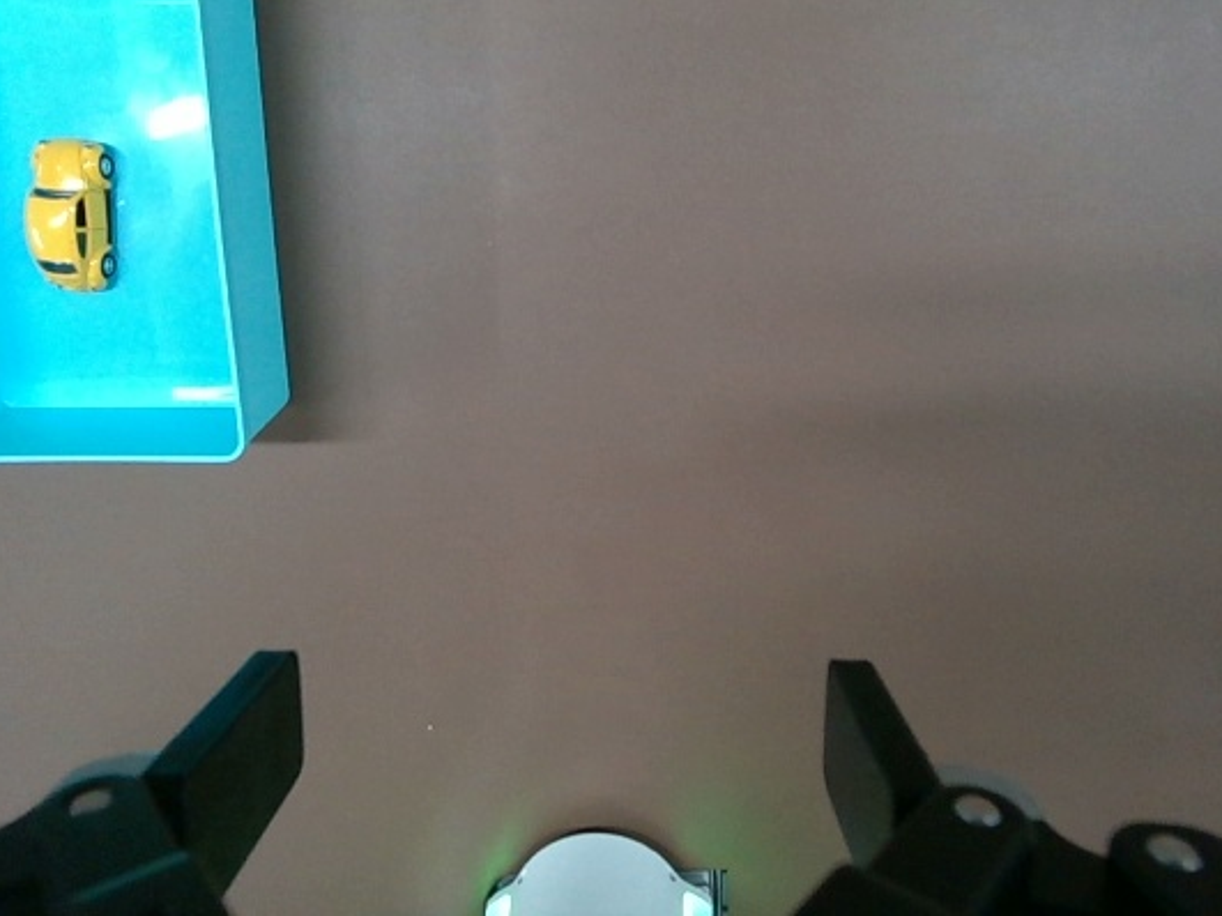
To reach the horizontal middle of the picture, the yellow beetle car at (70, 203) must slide right.
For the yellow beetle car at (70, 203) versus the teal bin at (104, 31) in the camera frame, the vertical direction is down.
